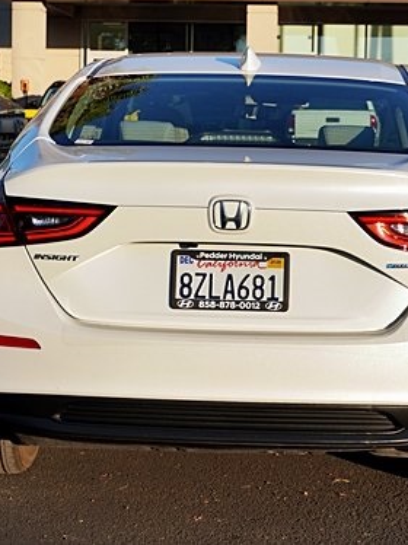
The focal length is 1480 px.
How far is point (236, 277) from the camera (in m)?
3.813
